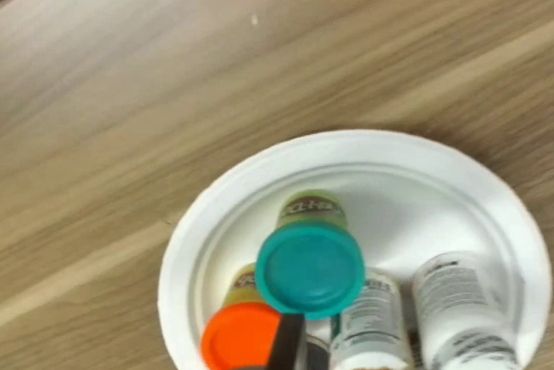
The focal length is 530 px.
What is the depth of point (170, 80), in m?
0.252
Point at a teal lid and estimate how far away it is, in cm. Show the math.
Position in the image: (309, 273)
Edges: (255, 270), (364, 270)
Size in the image = 364 - 255 = 109 px
Real size: about 4.8 cm
Depth = focal length * real size / size in the image = 530 * 4.8 / 109 = 23.3 cm
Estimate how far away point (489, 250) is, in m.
0.296
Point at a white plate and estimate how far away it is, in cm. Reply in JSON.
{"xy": [429, 204], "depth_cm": 28.5}
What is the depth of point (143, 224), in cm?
29.1
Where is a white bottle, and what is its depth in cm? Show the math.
Position in the image: (458, 282)
Edges: (420, 342), (510, 325)
Size in the image = sqrt((510 - 420)^2 + (342 - 325)^2) = 92 px
Real size: about 4.3 cm
Depth = focal length * real size / size in the image = 530 * 4.3 / 92 = 24.8 cm
